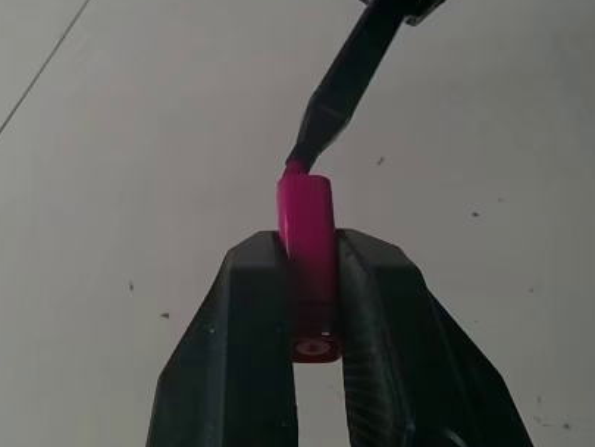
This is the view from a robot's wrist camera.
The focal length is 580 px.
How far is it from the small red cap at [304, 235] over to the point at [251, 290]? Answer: 21 mm
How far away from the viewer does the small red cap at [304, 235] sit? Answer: 95 mm
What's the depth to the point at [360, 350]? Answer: 77 mm
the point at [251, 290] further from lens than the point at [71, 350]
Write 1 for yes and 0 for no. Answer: 0
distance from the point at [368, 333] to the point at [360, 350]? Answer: 4 mm
